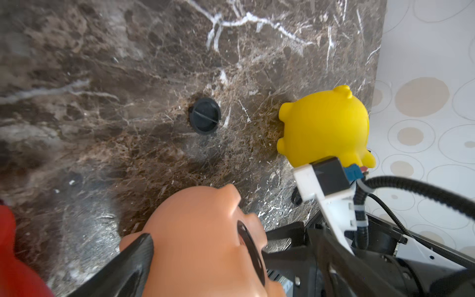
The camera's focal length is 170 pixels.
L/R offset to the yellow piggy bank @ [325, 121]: Right: 10.7cm.
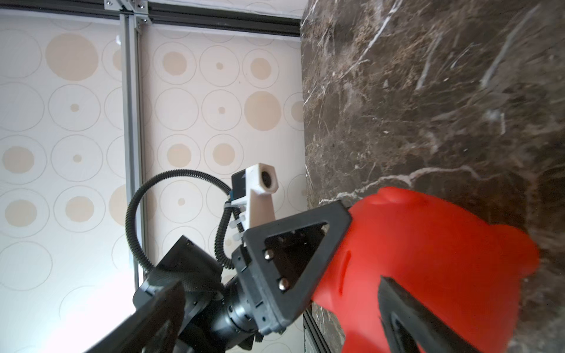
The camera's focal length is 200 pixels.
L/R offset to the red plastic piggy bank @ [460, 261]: Right: 8.7cm.
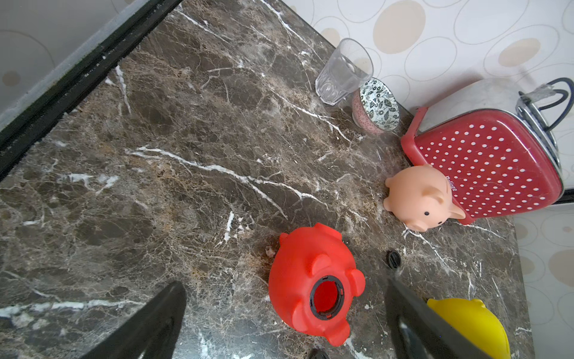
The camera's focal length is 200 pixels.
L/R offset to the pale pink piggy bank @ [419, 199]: Right: 24.2cm.
